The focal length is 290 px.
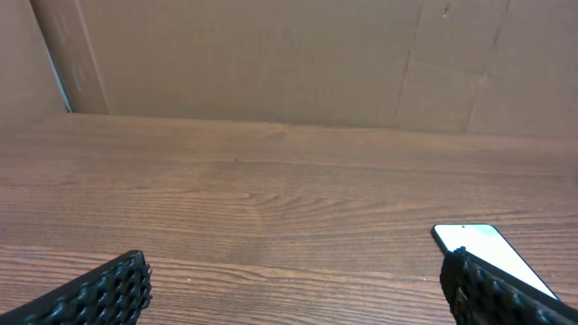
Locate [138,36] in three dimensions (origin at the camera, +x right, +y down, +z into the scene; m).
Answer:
(-0.305, -0.256, 0.589)

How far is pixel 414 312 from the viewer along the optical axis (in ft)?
0.852

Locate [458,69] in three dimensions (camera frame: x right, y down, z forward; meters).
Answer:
(0.319, -0.176, 0.550)

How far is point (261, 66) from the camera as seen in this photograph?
585 mm

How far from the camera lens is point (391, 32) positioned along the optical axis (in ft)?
1.737

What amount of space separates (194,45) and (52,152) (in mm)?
317

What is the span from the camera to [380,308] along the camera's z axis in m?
0.263

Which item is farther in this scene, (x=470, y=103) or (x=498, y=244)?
(x=470, y=103)

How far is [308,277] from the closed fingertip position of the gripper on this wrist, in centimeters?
21.1

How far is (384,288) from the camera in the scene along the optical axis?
281mm

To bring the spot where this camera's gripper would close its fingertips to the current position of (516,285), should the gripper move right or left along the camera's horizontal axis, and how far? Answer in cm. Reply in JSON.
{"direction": "right", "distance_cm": 5.5}

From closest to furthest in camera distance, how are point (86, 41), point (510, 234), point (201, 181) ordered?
point (510, 234) → point (201, 181) → point (86, 41)

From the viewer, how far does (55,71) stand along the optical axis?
65.7cm

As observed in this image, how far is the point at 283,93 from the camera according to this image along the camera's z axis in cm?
60.7

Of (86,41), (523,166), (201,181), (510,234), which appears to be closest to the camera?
(510,234)

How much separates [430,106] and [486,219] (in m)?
0.289

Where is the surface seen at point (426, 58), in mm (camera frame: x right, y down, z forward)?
(256, -196, 545)

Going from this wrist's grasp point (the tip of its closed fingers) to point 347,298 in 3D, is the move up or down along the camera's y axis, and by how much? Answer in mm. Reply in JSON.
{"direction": "down", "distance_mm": 92}

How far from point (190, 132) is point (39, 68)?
38.2 centimetres

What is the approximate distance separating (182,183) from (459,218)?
0.377 meters

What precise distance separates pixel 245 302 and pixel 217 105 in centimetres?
46.4

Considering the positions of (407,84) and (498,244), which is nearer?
(498,244)

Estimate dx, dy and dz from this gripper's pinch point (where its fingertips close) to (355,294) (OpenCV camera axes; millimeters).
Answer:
(63, 90, 179)

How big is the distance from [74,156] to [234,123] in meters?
0.288

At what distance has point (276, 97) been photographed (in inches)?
24.13

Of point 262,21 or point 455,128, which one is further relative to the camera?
point 455,128

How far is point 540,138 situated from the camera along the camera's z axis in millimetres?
589
